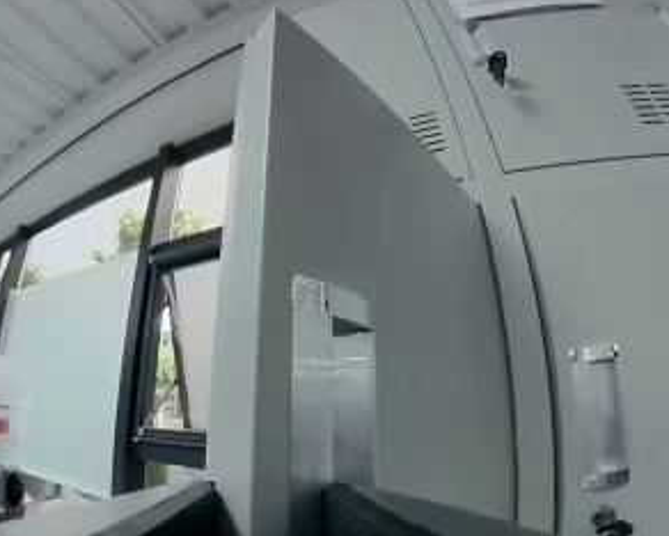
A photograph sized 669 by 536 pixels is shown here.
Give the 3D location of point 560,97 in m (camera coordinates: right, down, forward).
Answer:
(0.254, -0.192, 0.351)

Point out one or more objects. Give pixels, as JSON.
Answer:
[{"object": "half-open locker door", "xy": [370, 262]}]

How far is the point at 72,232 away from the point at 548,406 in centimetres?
260.1

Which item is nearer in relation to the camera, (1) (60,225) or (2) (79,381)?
(2) (79,381)

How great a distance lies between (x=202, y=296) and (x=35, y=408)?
1350mm

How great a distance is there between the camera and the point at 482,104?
37.6cm

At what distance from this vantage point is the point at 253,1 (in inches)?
53.60

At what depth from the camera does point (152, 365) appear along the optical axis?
129.3 centimetres

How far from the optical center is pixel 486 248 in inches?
11.98

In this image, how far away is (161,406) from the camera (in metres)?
1.272

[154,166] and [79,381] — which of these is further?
[154,166]

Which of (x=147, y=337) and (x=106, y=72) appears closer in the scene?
(x=147, y=337)

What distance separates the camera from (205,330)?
1.390 m

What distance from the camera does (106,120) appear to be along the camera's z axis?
1.592 metres

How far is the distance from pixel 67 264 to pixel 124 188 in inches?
25.27

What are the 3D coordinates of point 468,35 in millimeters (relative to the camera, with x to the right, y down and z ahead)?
(187, -312, 427)

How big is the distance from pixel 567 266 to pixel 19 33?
2.311m

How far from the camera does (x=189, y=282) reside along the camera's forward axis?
145.1cm
